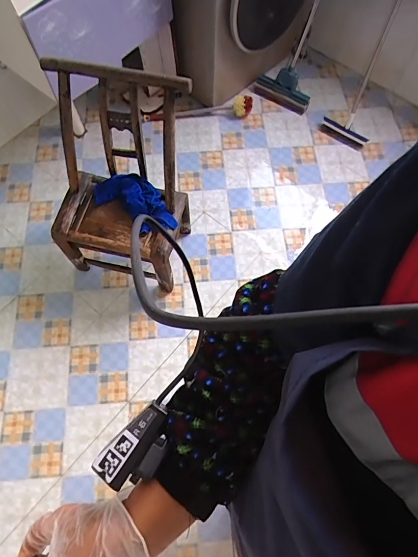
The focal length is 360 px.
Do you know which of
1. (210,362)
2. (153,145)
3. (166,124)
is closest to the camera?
(210,362)

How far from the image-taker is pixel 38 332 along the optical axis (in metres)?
1.32

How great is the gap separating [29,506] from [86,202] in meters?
0.98

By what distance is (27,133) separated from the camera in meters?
1.62

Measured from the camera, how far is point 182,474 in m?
0.28

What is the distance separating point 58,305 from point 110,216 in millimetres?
418

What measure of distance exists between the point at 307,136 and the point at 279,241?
572 mm

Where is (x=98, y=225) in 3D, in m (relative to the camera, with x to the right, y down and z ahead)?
(-0.362, -0.173, 1.184)

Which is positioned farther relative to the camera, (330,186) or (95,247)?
(330,186)

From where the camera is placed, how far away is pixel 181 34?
152.8 centimetres

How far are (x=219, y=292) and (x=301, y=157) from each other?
0.72 meters

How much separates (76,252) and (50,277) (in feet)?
0.74

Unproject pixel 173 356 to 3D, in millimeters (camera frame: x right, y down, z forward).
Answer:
(-126, 277, 1285)

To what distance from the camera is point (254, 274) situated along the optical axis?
1442 millimetres

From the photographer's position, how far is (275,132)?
165.7 centimetres

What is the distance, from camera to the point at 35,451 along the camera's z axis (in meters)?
1.17

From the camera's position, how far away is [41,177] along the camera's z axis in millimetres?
1593

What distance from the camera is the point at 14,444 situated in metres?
1.18

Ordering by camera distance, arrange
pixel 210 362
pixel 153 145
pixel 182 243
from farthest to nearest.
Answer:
pixel 153 145 → pixel 182 243 → pixel 210 362

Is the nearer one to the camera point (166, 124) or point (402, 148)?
point (166, 124)

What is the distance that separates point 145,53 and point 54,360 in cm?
128.4

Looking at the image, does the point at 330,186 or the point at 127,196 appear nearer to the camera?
the point at 127,196

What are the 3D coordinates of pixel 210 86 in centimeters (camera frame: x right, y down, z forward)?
(0.8, -88.5, 165.9)
